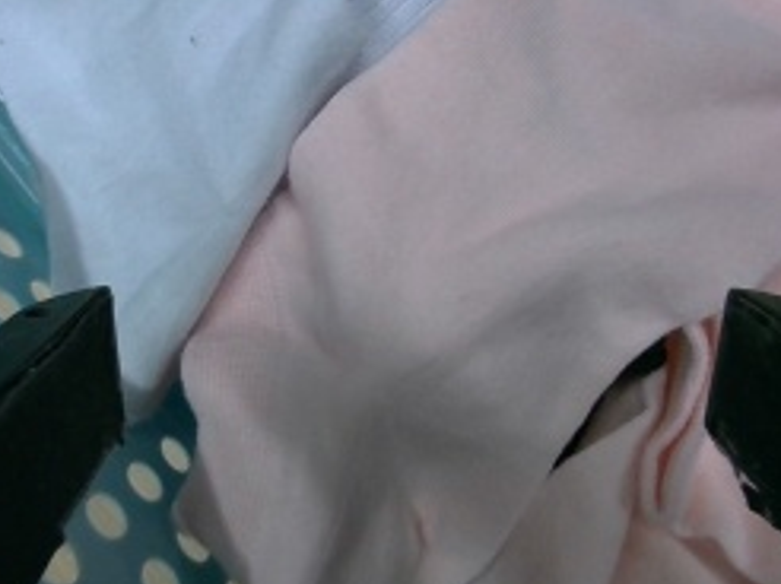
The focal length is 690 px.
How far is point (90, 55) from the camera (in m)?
0.145
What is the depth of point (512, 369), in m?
0.128
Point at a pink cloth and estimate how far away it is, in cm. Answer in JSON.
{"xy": [611, 138], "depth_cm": 12.6}
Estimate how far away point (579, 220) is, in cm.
12.4
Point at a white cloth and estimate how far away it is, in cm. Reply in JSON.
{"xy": [160, 17], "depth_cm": 13.8}
